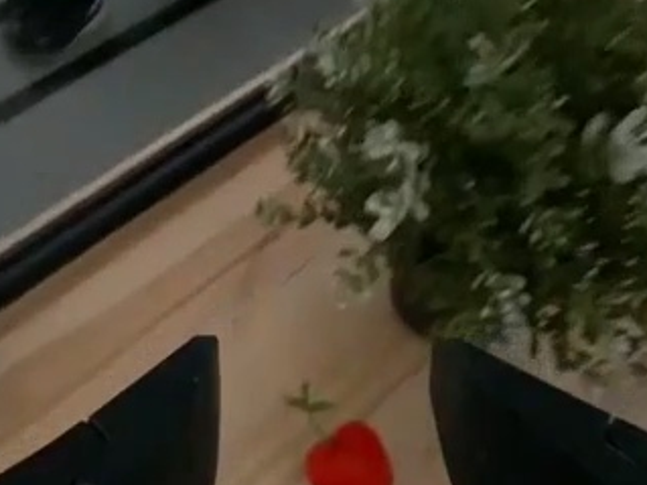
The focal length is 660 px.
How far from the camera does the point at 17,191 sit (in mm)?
1352

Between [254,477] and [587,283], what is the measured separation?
0.18m

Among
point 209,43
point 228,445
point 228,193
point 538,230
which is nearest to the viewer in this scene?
point 538,230

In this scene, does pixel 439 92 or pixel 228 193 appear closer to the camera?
pixel 439 92

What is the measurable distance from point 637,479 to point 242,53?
166.4 cm

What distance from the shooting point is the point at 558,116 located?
0.20 meters

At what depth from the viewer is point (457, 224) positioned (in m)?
0.21

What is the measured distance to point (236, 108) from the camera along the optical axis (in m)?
0.42

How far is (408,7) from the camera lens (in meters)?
0.22

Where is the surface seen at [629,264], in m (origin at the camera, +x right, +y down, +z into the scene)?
(0.096, 0.007, 0.214)

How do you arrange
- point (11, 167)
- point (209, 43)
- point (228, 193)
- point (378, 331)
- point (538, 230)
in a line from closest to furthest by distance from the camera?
point (538, 230) → point (378, 331) → point (228, 193) → point (11, 167) → point (209, 43)

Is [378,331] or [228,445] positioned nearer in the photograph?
[228,445]

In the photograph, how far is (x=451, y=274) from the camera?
21.8 cm

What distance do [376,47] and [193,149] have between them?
0.20 m

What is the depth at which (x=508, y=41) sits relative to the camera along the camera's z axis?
0.20m

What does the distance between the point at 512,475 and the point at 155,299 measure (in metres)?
0.30

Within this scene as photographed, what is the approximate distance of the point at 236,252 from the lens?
14.94 inches

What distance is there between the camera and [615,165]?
193 millimetres

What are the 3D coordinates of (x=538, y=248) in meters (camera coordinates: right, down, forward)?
(0.067, 0.002, 0.211)

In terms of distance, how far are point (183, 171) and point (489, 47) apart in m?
0.24

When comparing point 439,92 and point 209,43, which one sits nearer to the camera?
point 439,92

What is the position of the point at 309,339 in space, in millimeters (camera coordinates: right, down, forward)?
(-8, 52, 353)

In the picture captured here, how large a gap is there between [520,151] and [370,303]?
0.580 ft
